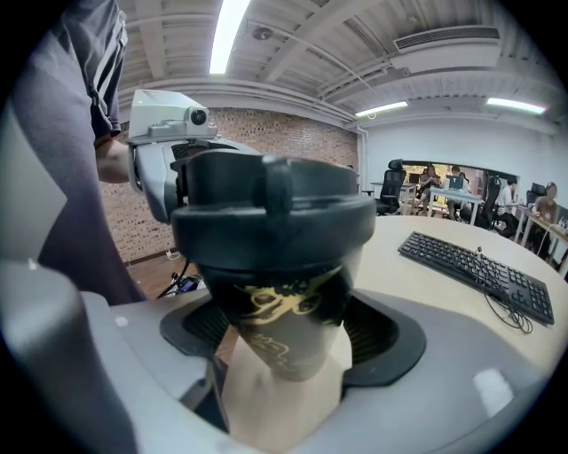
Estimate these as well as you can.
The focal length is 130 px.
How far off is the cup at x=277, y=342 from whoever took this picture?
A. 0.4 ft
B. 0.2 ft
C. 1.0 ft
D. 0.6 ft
B

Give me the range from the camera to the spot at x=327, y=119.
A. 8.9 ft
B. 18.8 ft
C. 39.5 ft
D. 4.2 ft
A

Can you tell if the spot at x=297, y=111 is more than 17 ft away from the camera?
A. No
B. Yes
A

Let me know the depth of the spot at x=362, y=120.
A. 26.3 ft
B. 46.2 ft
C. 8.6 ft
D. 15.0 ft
C

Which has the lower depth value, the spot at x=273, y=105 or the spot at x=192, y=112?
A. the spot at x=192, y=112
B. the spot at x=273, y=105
A

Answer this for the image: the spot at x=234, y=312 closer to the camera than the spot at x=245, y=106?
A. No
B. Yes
B

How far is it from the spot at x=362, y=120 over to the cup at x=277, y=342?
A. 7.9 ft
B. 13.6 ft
B

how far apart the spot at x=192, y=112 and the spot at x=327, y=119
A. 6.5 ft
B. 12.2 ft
B

